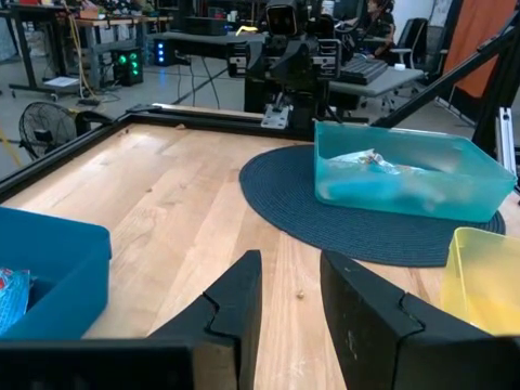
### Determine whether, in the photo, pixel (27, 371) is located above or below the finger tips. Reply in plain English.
In the photo, pixel (27, 371) is below the finger tips.

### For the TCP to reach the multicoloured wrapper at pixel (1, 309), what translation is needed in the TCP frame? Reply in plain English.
The multicoloured wrapper at pixel (1, 309) is 193 millimeters left, 104 millimeters down and 109 millimeters forward.

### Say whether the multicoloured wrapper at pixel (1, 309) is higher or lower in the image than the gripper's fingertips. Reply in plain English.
The multicoloured wrapper at pixel (1, 309) is lower in the image.

